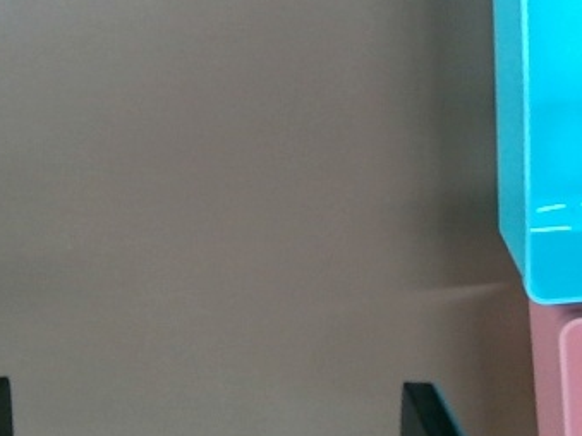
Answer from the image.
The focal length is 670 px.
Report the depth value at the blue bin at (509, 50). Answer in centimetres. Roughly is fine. about 45 cm
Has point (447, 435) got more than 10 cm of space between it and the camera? yes
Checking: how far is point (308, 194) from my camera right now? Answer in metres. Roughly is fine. about 0.55 m
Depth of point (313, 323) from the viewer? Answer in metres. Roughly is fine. about 0.59 m
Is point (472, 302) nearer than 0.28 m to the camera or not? no
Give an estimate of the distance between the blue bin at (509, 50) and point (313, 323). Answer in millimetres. about 279 mm
